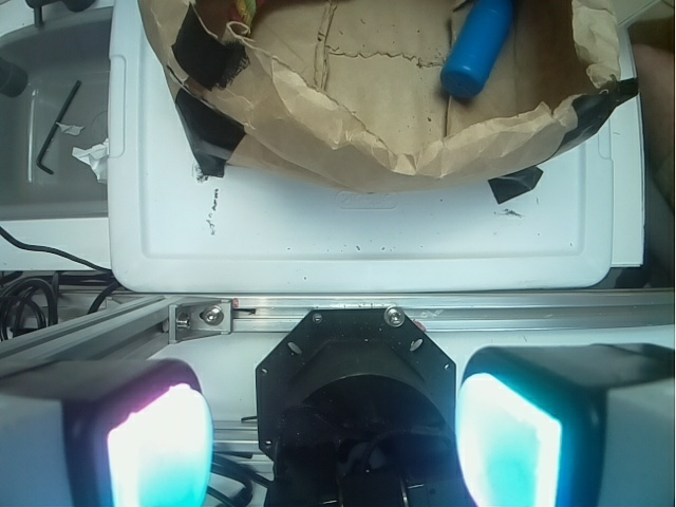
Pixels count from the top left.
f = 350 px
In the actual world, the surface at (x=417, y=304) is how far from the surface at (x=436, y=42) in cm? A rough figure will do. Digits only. 21
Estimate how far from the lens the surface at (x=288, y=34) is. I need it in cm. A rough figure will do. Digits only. 27
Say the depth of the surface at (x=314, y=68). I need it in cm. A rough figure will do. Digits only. 27
